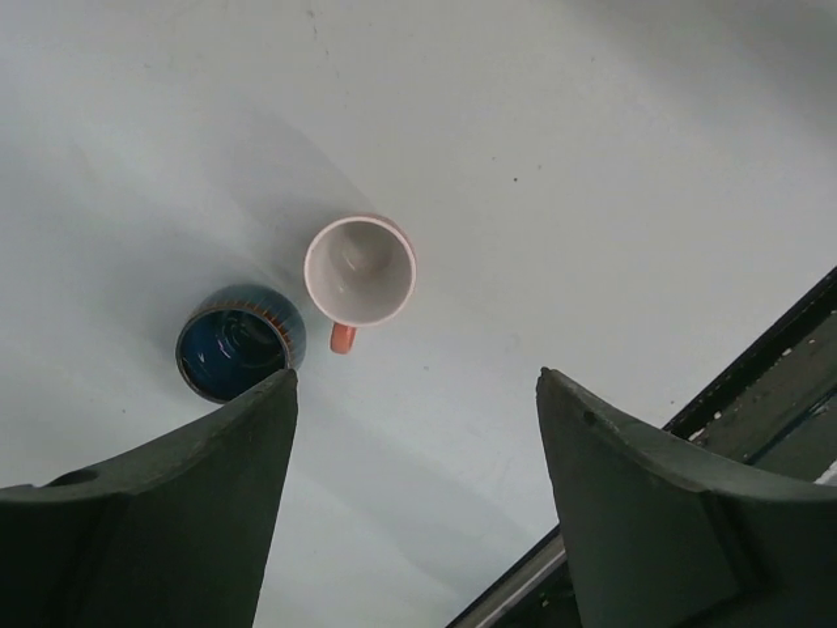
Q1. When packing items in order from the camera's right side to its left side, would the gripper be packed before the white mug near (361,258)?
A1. Yes.

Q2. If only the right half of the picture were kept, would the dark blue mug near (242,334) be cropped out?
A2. Yes.

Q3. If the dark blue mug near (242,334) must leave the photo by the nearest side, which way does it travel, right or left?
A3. Left.

